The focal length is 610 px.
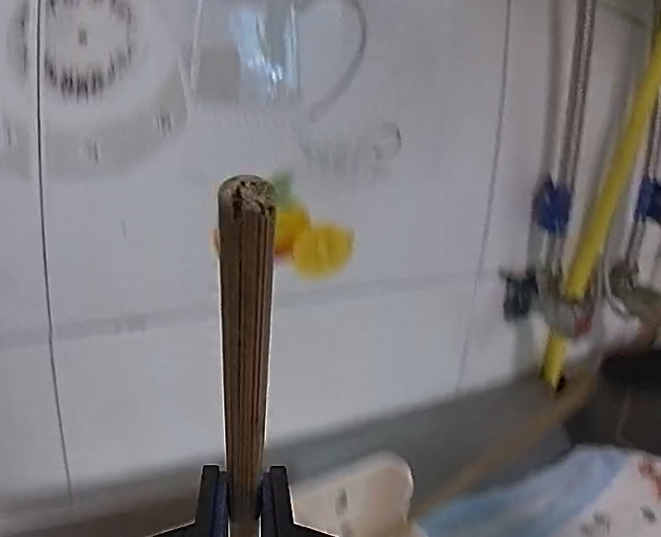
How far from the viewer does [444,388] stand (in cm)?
51.3

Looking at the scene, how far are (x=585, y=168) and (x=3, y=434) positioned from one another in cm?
51.5

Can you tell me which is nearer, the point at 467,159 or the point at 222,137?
the point at 222,137

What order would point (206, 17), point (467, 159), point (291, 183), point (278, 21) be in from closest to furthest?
point (206, 17) < point (278, 21) < point (291, 183) < point (467, 159)

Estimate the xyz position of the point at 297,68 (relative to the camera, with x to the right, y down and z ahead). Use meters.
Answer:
(-0.017, -0.120, 0.350)

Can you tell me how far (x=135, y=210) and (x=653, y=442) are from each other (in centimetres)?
64.2

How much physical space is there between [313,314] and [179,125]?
6.24 inches

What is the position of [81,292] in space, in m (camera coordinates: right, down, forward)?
(-0.138, 0.012, 0.319)

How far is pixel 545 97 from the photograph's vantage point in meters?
0.475

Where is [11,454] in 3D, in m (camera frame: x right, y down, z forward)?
(-0.192, 0.111, 0.320)

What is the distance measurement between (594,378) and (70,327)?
27.1 centimetres

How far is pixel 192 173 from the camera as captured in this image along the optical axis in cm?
33.5

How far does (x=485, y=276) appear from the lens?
19.61 inches

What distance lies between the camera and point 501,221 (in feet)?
1.597

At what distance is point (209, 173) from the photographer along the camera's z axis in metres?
0.341

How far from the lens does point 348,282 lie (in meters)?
0.420

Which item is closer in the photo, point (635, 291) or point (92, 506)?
point (92, 506)

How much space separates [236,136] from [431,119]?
0.148 m

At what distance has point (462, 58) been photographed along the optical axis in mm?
416

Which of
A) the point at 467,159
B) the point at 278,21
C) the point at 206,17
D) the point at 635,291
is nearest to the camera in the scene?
the point at 206,17

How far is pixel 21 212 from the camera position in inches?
11.32

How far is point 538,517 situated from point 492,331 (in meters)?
0.191

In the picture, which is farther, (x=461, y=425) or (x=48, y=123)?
(x=461, y=425)
